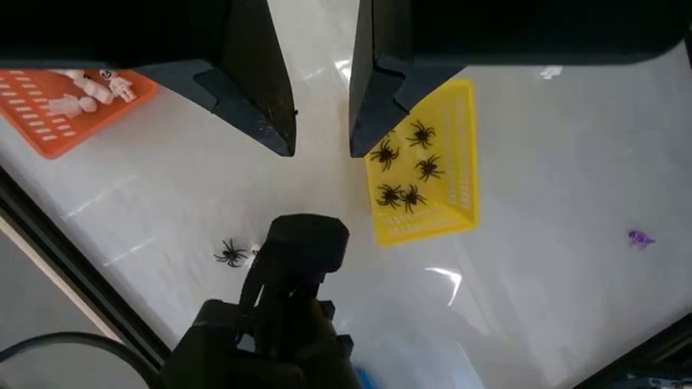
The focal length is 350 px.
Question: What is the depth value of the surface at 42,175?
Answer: about 336mm

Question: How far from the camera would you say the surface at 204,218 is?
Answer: about 373mm

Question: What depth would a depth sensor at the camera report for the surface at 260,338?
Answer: about 248mm

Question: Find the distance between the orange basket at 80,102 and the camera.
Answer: about 317mm

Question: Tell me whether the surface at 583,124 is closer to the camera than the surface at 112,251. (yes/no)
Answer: no

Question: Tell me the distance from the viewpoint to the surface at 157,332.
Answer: about 392mm

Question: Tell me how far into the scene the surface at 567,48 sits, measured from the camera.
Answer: about 34mm

